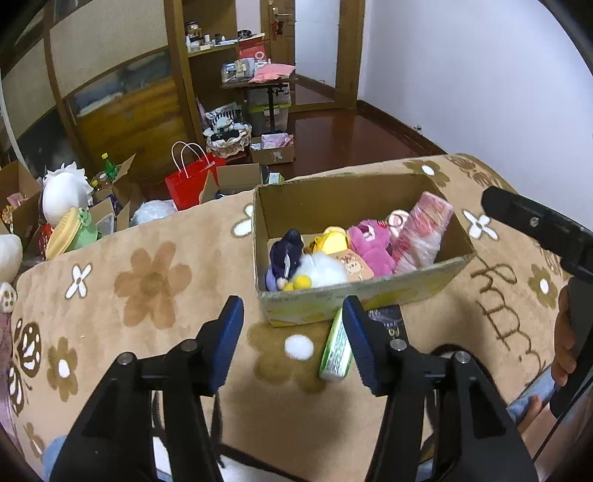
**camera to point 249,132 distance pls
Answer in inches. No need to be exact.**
45 in

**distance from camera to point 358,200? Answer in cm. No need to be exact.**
31 cm

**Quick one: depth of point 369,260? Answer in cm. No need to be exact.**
26 cm

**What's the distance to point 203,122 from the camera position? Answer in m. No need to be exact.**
1.09 m

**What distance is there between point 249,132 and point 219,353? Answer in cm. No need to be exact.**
127 cm

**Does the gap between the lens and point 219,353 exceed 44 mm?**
yep

